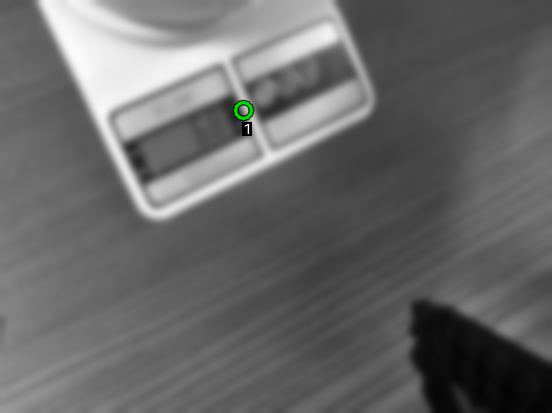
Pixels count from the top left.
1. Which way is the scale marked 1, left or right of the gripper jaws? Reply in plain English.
I'm going with right.
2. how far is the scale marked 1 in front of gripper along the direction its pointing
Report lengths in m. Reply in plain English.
Around 0.164 m to go.
